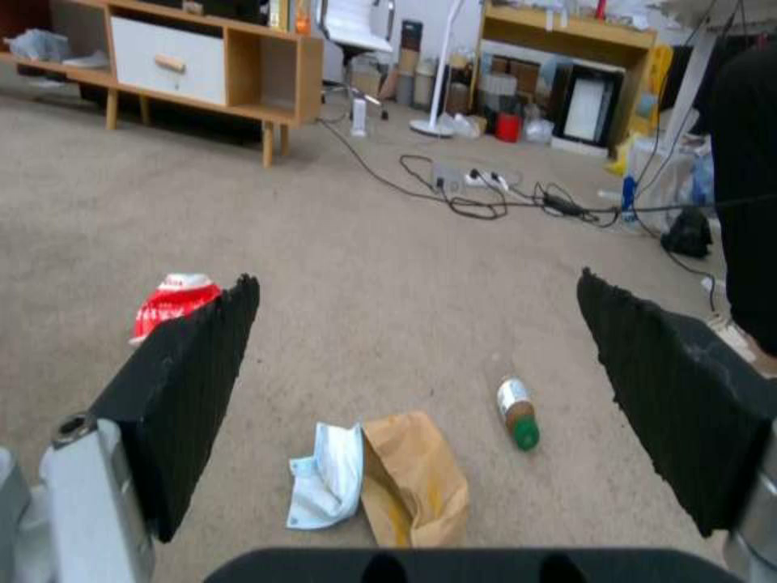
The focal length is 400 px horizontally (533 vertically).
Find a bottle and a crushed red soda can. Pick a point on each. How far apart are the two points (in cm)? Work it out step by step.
Bottle: pixel (516, 410), depth ≈ 63.4 cm
Crushed red soda can: pixel (184, 292), depth ≈ 72.3 cm
Difference across the image ≈ 59.9 cm
Depth difference = 72.3 - 63.4 = 8.9 cm
Straight-line distance = sqrt(difference across the image^2 + depth difference^2) = sqrt(59.9^2 + 8.9^2) = 60.6 cm
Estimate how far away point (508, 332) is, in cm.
90.9
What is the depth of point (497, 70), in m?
3.727
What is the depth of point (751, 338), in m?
0.813
